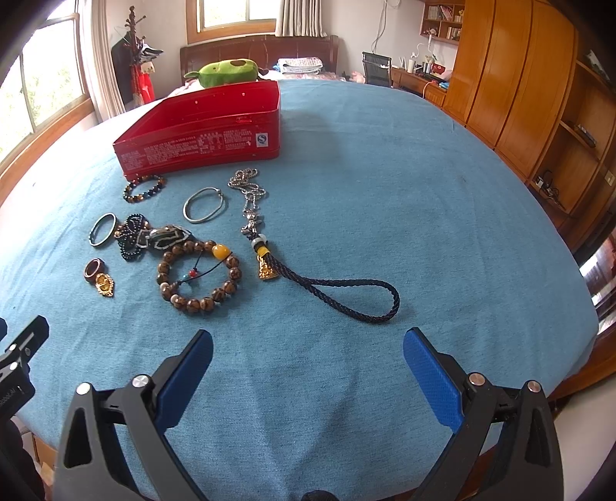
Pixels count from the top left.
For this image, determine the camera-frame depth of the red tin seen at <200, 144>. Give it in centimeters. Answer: 25.5 centimeters.
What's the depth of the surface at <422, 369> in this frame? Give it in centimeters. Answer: 8.7 centimeters.
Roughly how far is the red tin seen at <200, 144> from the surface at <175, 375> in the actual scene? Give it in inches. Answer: 11.1 inches.
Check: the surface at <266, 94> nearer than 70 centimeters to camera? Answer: Yes.
